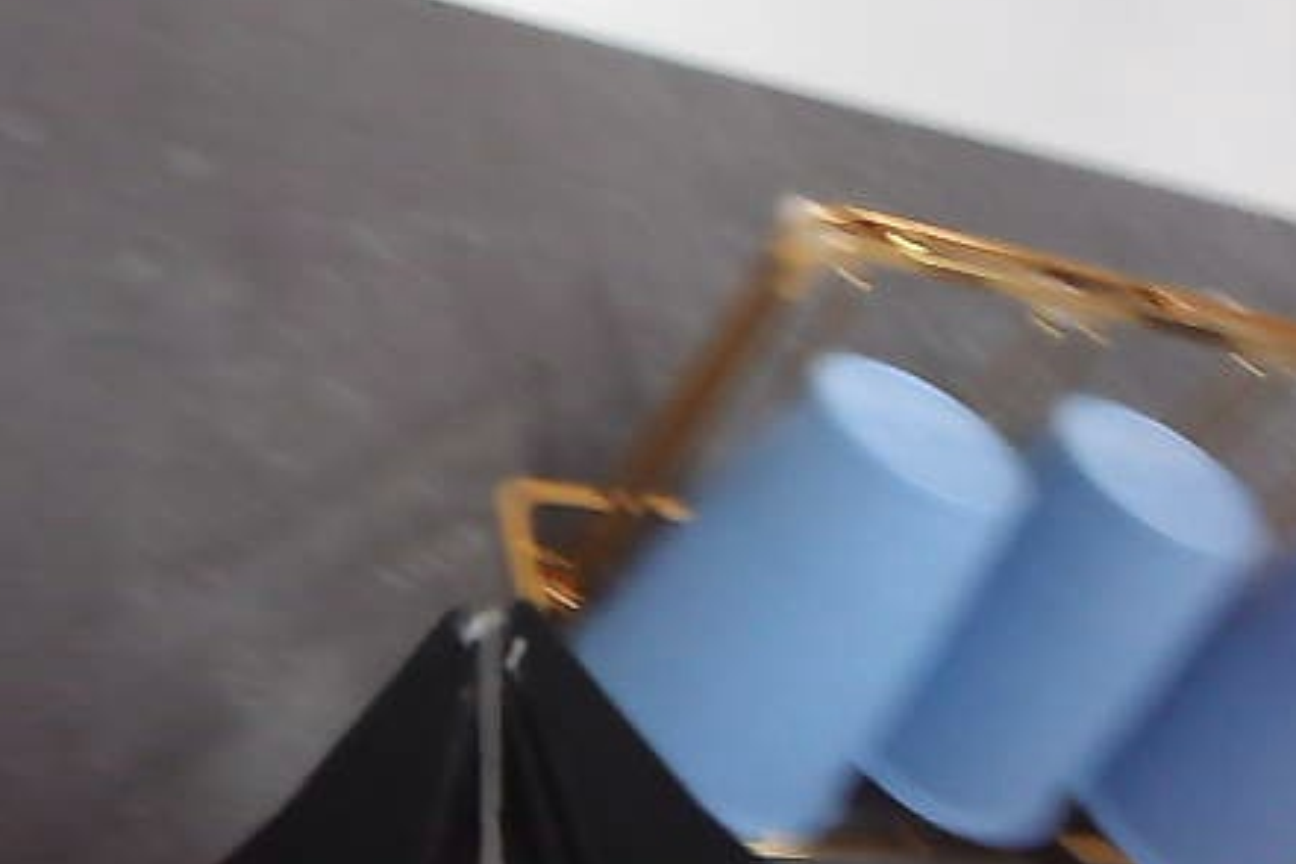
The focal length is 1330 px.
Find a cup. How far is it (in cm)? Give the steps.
Pixel: (765, 636)
Opposite edges: (703, 483), (916, 681)
Span in the image = √((916 − 703)² + (681 − 483)²) = 291 px
Real span ≈ 7.2 cm
Distance = focal length × real span ÷ span in the image = 1330 × 7.2 ÷ 291 = 32.9 cm
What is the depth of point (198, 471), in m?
0.43
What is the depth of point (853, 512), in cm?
31.1
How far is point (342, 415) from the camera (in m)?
0.47
